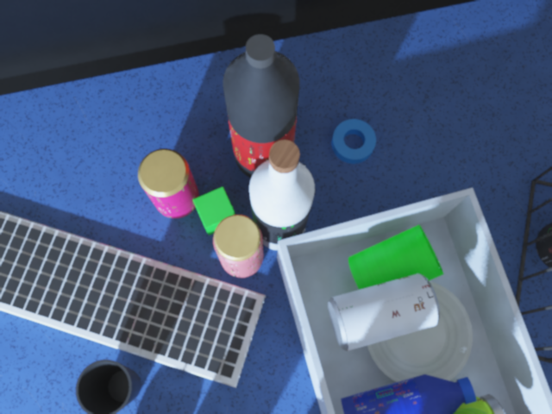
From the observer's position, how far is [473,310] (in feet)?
2.80

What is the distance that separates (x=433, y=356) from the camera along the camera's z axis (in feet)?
2.73

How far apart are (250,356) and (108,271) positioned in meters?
0.23

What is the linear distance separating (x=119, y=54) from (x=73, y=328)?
1.429ft

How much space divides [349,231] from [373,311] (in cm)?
12.3

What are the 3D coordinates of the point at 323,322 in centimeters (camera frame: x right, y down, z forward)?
(6.7, 16.1, 84.8)

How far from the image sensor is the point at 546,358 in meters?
0.83

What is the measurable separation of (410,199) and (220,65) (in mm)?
361

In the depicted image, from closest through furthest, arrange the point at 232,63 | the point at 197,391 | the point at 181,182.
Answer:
the point at 232,63
the point at 181,182
the point at 197,391

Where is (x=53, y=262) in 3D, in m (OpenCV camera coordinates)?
(-0.315, 0.079, 0.856)

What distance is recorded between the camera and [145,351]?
82.5 centimetres

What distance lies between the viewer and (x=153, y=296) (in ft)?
2.76

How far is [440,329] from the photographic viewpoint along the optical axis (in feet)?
2.77

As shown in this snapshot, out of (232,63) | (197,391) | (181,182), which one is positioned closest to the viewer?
(232,63)

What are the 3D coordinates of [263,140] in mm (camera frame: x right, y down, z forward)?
(-15, -82, 744)

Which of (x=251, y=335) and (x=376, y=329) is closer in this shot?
(x=376, y=329)

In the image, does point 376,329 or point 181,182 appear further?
point 181,182

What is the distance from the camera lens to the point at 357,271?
0.78m

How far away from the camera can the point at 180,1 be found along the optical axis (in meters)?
0.88

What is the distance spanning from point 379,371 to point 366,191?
0.846ft

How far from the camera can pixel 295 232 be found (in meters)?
0.79

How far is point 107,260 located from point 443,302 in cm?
47.5
